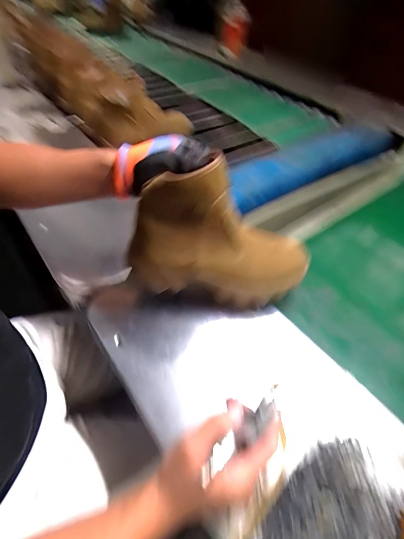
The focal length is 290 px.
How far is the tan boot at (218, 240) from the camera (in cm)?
38.3
